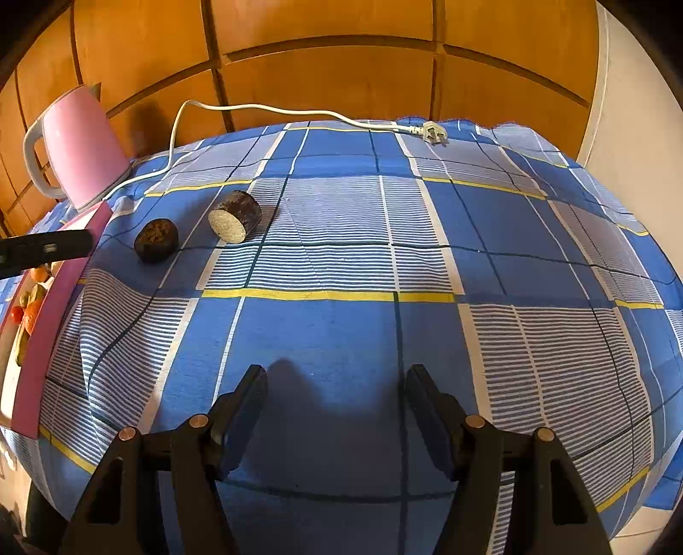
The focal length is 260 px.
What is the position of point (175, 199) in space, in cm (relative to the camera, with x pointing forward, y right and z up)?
(24.9, -18.8, 11.5)

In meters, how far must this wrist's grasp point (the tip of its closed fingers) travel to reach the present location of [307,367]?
0.015

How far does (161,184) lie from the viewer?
0.922 feet

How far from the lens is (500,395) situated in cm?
10.8

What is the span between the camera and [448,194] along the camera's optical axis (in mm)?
222

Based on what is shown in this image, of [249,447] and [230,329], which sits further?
[230,329]

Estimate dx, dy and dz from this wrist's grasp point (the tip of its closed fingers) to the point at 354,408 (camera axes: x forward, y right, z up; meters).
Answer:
(-0.016, 0.008, -0.014)

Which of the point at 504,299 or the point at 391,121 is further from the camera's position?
the point at 391,121

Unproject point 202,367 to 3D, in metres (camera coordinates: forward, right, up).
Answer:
(0.127, -0.073, -0.038)

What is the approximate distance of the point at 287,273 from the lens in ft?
0.554

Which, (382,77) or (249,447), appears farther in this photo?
(382,77)

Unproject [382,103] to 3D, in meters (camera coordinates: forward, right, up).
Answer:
(0.361, 0.081, 0.341)

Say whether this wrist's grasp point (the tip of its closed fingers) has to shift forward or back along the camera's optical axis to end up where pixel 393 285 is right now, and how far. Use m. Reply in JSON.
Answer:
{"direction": "forward", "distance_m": 0.028}

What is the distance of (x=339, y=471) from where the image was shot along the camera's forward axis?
9.4 cm

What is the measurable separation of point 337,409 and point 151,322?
13.6 cm

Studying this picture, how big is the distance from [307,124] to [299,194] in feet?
0.698

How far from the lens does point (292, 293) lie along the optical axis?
15.8 centimetres

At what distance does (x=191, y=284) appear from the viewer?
0.550 feet

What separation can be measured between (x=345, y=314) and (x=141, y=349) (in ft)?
0.431

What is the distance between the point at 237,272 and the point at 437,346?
0.447 ft

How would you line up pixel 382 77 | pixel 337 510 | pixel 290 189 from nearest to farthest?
1. pixel 337 510
2. pixel 290 189
3. pixel 382 77

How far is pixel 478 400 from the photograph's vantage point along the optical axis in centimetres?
10.8

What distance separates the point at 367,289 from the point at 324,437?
88 mm

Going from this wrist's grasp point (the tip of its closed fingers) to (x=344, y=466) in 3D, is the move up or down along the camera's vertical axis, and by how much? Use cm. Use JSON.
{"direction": "down", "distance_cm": 3.5}

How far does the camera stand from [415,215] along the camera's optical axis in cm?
20.2

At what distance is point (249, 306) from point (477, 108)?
0.508 meters

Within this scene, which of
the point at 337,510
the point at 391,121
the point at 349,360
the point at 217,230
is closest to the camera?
the point at 337,510
